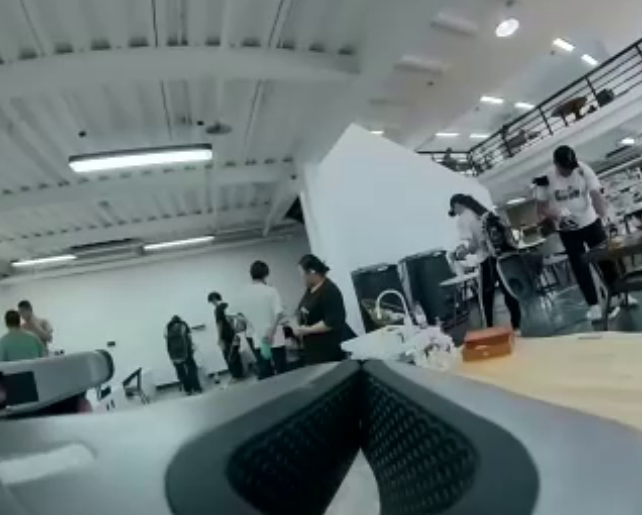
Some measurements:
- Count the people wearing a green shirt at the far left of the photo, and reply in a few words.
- One person
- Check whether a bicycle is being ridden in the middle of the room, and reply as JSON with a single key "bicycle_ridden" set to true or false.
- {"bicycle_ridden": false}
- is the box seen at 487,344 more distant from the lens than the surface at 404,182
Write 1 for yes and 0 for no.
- 0
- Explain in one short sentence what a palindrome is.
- A palindrome is a word or phrase that reads the same forwards and backwards.
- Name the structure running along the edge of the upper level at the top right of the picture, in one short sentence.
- It is a dark railing.
